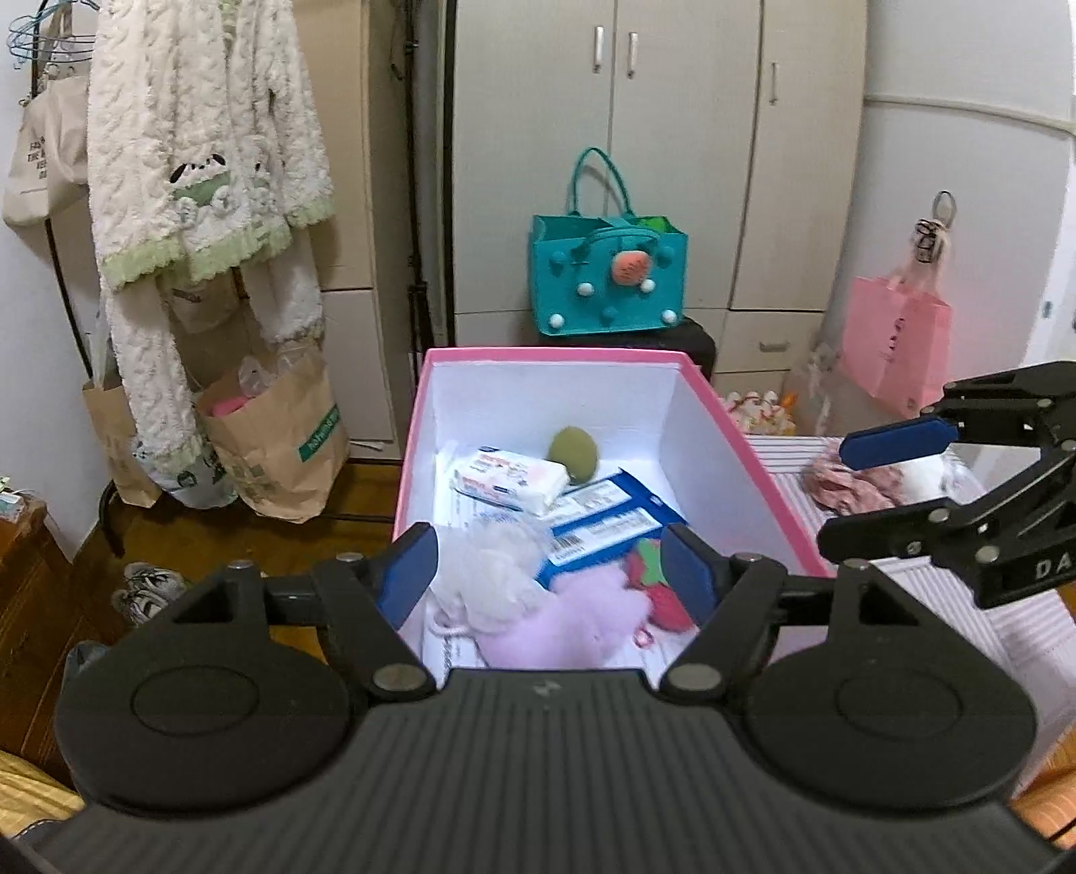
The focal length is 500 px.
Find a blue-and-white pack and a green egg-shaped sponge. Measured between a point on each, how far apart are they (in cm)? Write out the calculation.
Blue-and-white pack: at (599, 520), depth: about 35.7 cm
Green egg-shaped sponge: at (573, 447), depth: about 39.4 cm
Offset across the image: about 5.4 cm
Depth offset = 39.4 - 35.7 = 3.7 cm
Distance = sqrt(offset across the image^2 + depth offset^2) = sqrt(5.4^2 + 3.7^2) = 6.5 cm
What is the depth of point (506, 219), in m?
0.985
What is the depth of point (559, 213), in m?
0.997
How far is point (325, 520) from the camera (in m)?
1.193
